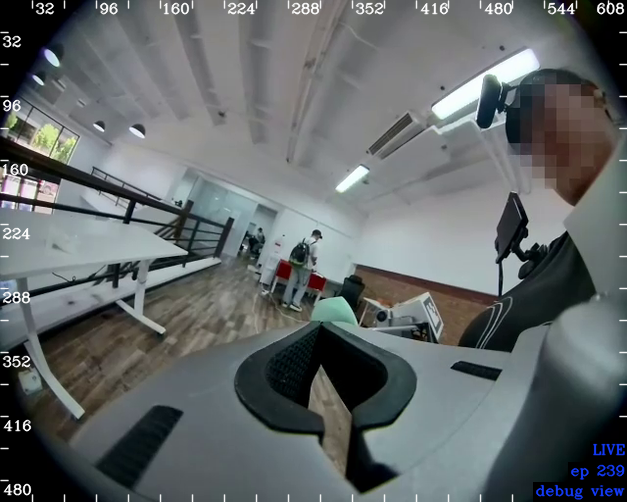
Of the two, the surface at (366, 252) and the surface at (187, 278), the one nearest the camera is the surface at (187, 278).
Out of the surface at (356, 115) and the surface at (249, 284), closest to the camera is the surface at (356, 115).
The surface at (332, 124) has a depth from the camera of 8.3 feet.
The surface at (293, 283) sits 9.5 feet from the camera.
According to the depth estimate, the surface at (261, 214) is 20.7 feet from the camera.
